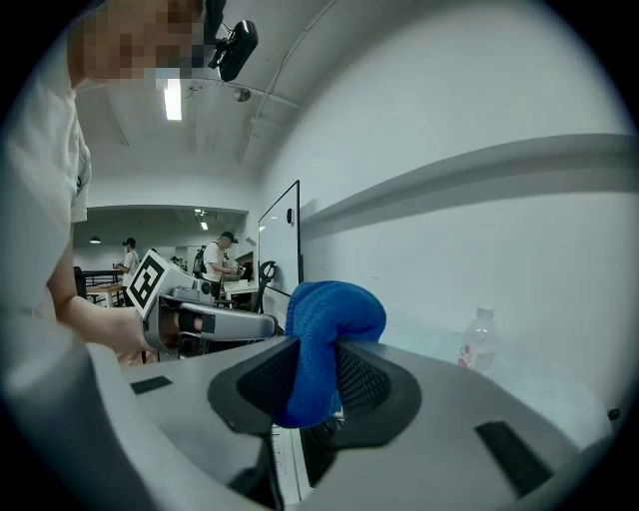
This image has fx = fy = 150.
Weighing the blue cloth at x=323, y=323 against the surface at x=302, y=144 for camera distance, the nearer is the blue cloth at x=323, y=323.
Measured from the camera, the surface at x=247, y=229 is 2.74 meters away.
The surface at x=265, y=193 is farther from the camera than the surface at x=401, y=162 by 1.78 meters.
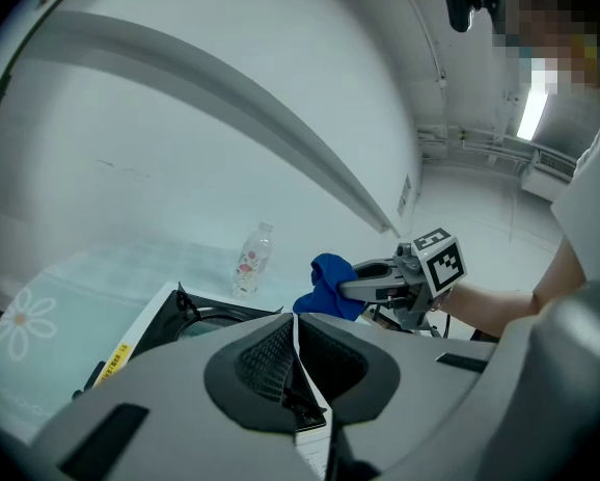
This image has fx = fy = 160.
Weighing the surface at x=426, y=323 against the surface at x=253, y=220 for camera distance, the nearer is the surface at x=426, y=323.
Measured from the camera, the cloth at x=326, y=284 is 0.23 meters away.
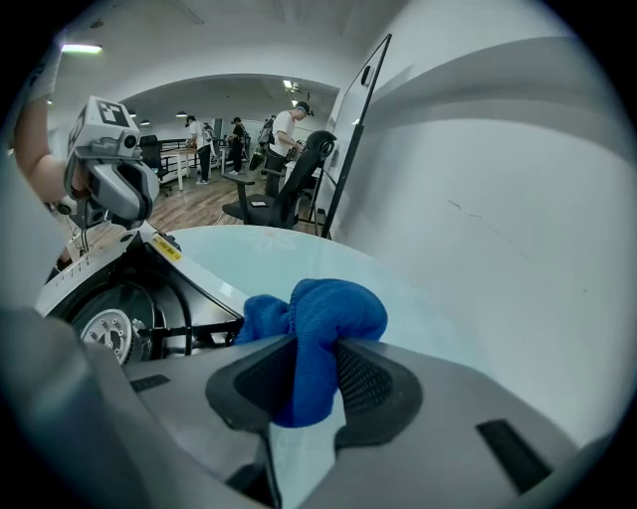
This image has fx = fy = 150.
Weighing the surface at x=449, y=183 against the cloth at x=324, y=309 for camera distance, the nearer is the cloth at x=324, y=309.
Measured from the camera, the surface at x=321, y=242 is 0.41 meters away.
